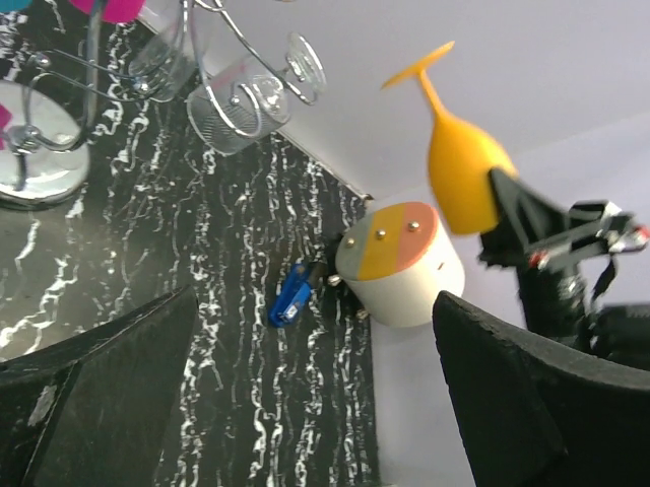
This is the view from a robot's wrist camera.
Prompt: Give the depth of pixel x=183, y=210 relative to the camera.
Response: Approximately 24.1 inches.

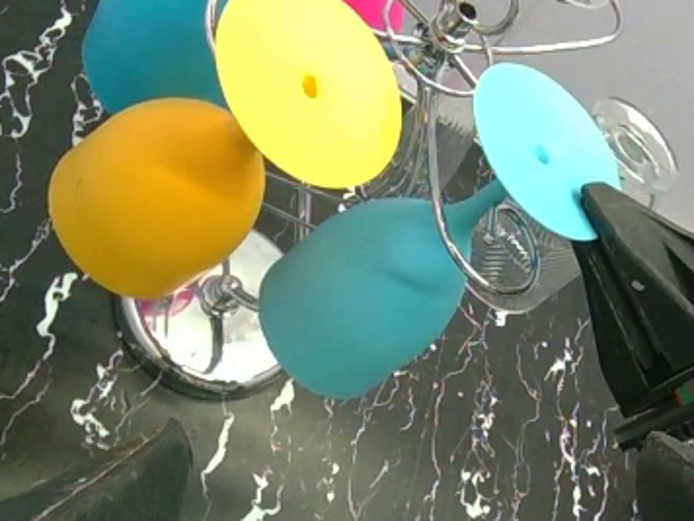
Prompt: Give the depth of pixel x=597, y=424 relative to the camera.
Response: Approximately 28.9 inches.

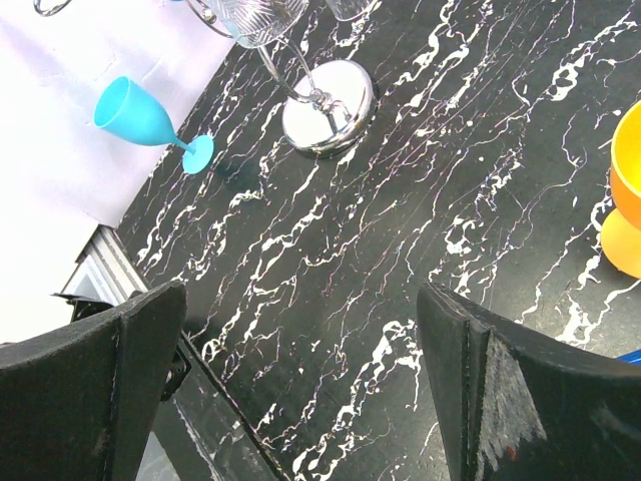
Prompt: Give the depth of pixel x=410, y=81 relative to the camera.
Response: Approximately 19.9 inches.

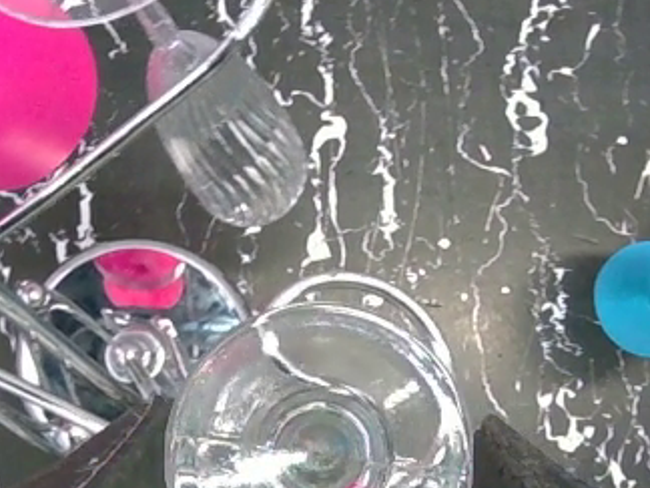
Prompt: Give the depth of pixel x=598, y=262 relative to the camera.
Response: Approximately 19.8 inches.

